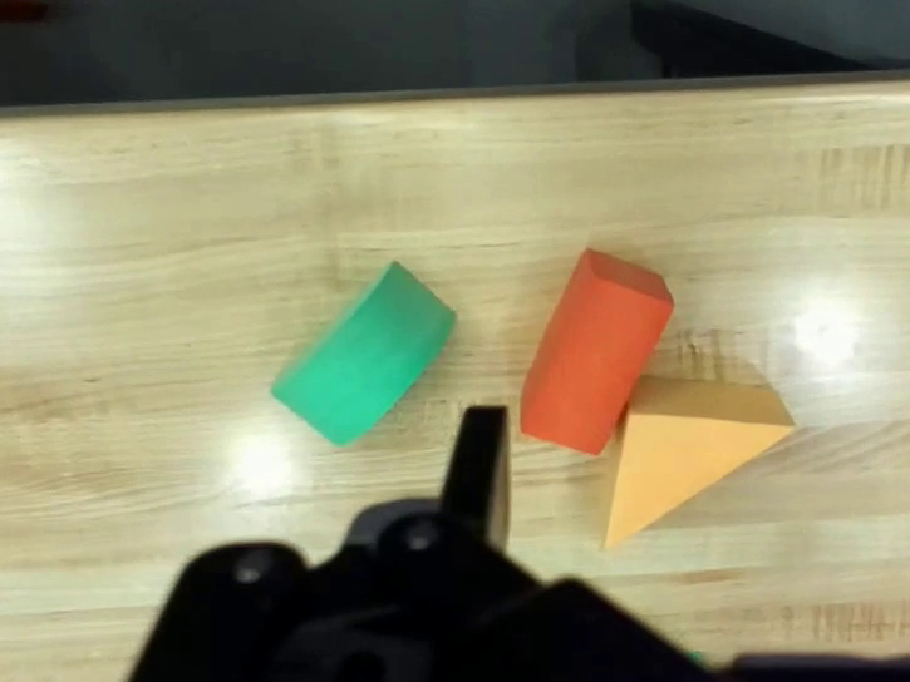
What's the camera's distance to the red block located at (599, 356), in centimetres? 36.5 centimetres.
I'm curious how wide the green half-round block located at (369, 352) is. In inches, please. 1.5 inches.
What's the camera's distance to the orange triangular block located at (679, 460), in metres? 0.391 metres.
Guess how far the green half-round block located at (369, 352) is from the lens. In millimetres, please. 361 millimetres.
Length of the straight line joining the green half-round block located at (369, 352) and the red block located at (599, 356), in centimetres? 9.0 centimetres.
